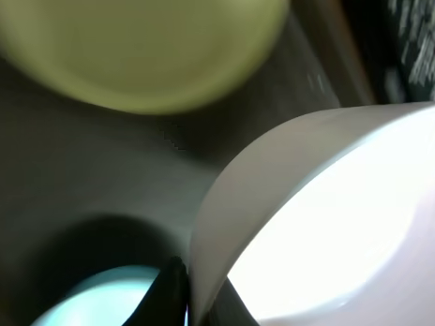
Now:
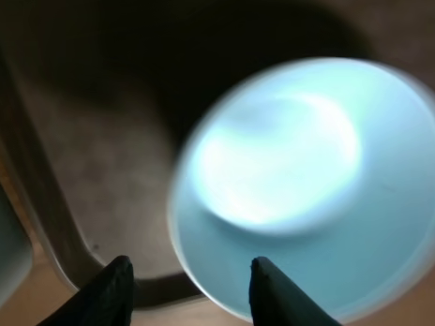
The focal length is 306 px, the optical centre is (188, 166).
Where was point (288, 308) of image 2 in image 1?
on the gripper
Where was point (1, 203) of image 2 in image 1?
out of view
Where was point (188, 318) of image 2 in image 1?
out of view
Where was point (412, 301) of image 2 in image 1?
out of view
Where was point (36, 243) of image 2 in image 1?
out of view
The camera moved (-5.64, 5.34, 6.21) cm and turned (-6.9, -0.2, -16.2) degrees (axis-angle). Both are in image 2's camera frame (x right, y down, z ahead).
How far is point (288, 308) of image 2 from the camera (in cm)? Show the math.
Same point in image 1: it moves with the camera, so can't triangulate
Estimated depth ≈ 6.3 cm
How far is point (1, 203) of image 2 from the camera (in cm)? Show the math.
Same point in image 1: out of view, so can't triangulate
Estimated depth ≈ 16.5 cm
